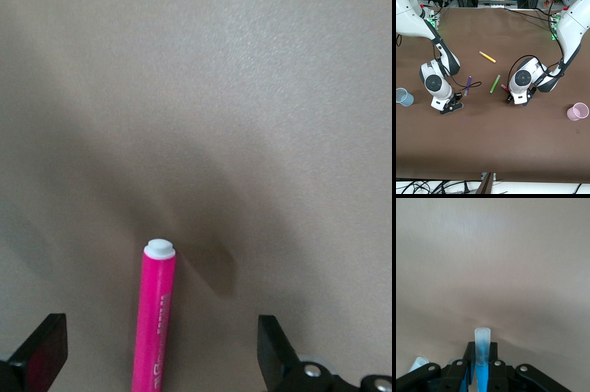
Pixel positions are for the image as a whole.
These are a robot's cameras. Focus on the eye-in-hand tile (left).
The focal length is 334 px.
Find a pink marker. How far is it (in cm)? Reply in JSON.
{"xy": [156, 323], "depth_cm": 15.6}
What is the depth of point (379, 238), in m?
0.151
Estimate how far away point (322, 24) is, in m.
0.135
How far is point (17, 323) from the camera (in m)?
0.185
